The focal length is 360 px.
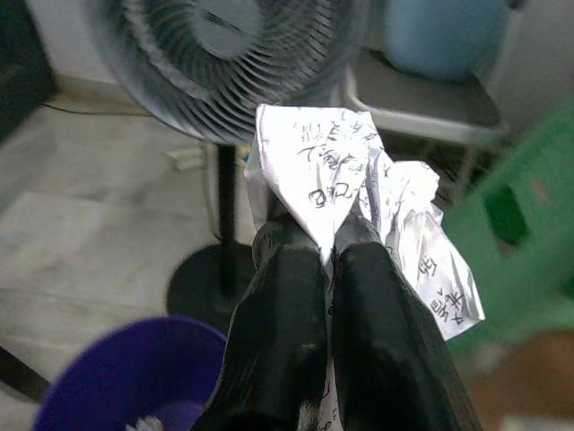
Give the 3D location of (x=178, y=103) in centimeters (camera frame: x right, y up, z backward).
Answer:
(-11.7, 11.6, -38.3)

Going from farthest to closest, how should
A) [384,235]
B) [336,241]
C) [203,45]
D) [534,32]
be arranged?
[534,32]
[203,45]
[384,235]
[336,241]

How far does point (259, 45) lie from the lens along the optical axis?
13.58 inches

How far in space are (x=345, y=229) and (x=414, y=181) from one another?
46mm

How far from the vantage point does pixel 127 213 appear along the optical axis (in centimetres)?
98.6

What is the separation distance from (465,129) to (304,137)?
0.831m

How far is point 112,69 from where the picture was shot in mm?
351

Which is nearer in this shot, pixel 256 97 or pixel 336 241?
pixel 336 241

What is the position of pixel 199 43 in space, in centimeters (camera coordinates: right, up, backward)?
(-8.5, 16.2, -34.6)

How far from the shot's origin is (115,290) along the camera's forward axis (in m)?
0.854

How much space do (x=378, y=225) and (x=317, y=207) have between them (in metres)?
0.027

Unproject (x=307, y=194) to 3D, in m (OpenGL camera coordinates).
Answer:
(0.004, 0.004, -0.084)

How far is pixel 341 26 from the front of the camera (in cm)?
33.9

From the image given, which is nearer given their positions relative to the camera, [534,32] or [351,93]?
[351,93]

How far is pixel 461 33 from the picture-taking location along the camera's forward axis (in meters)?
0.864

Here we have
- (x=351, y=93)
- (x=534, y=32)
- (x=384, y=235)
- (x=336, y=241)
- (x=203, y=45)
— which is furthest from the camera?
(x=534, y=32)

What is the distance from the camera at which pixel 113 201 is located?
3.300 feet

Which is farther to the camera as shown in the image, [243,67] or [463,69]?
[463,69]

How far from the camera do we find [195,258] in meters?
0.895

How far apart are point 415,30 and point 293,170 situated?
3.082 feet

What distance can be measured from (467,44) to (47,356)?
3.911 feet

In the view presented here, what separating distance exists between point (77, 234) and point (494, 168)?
1.020 metres

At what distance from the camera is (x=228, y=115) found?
1.280 ft
